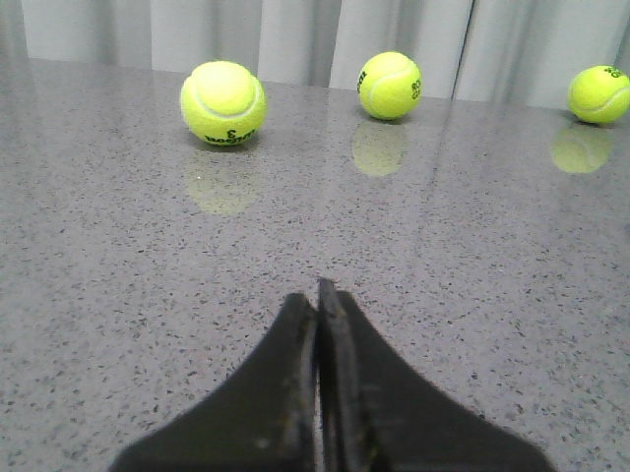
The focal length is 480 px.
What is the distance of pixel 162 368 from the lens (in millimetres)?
186

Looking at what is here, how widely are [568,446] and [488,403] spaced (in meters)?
0.029

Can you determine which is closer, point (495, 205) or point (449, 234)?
point (449, 234)

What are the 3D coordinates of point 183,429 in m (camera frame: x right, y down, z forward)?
(-0.017, 0.028, 0.064)

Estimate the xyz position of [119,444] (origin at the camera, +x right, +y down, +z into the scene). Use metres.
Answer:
(-0.063, 0.074, 0.157)

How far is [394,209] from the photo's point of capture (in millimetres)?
326

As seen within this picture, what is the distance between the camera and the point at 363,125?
49.4 centimetres

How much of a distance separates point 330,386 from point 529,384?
0.133 meters

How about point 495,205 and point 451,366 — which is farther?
point 495,205

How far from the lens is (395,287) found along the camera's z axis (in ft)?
0.810

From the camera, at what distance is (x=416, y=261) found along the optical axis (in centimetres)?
27.1

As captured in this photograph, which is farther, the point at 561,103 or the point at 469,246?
the point at 561,103

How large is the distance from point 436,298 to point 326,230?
0.081 metres

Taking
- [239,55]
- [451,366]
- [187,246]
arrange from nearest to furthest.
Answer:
[451,366]
[187,246]
[239,55]

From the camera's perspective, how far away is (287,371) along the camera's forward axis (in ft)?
0.270

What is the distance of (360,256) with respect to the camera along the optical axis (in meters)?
0.271

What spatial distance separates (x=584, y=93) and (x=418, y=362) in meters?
0.488

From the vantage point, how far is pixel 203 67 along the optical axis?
379mm

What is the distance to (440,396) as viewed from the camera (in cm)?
7.4

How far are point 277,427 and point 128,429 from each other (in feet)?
0.397

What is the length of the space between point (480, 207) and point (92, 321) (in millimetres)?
256

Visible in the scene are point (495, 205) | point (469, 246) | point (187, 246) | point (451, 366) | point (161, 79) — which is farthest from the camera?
point (161, 79)

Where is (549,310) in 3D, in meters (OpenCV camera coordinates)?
(0.116, 0.048, 0.242)
